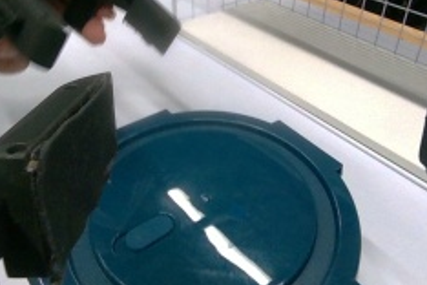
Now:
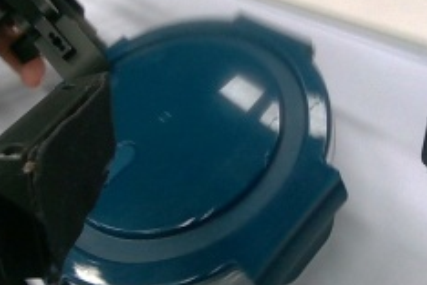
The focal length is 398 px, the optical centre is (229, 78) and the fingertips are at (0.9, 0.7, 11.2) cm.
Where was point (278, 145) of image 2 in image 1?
[310, 254]
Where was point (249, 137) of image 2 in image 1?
[282, 238]
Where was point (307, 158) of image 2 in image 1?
[337, 274]
